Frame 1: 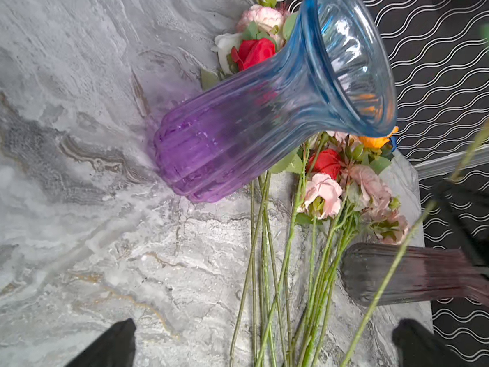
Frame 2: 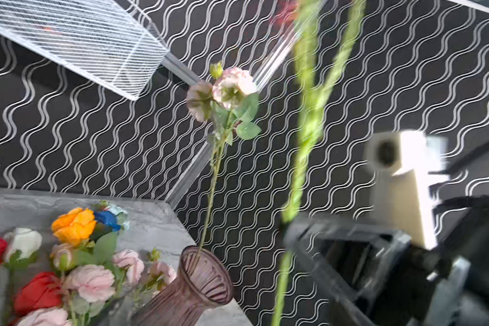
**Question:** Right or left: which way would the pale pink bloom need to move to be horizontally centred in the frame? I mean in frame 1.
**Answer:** left

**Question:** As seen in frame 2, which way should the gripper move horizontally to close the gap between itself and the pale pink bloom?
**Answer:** left

